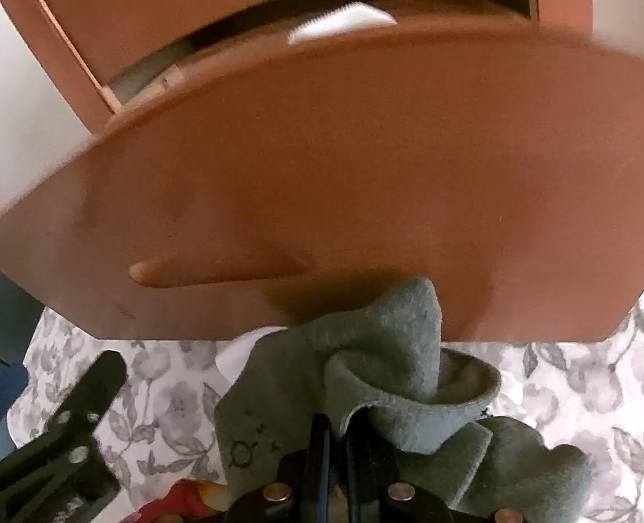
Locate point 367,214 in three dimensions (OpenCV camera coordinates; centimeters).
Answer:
(1.4, -1.5, 10.8)

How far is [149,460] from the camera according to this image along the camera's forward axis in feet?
0.96

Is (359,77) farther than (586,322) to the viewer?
No

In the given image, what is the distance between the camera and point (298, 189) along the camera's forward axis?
105mm

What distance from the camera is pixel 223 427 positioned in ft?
0.49

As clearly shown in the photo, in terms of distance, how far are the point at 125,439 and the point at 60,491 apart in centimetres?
33.0

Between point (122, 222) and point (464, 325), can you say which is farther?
point (464, 325)

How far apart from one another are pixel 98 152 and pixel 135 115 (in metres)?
0.02

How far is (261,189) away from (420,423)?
8.7 cm

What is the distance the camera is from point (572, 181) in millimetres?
78

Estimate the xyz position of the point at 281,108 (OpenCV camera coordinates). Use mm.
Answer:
(-10, -40, 83)

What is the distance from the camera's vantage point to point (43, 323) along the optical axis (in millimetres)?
506

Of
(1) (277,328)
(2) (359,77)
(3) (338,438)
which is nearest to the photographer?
(2) (359,77)

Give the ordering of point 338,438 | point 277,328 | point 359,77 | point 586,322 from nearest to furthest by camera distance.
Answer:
point 359,77, point 338,438, point 586,322, point 277,328

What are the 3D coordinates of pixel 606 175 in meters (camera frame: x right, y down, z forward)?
(0.079, -0.030, 0.072)

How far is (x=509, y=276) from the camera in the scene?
117 mm

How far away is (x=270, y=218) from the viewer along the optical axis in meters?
0.12

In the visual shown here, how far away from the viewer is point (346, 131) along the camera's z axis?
0.282ft

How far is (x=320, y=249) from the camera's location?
126 mm

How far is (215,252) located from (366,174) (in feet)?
0.23

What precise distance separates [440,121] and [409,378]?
7.8cm

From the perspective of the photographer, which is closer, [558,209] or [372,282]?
[558,209]

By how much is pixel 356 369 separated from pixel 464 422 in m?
0.04
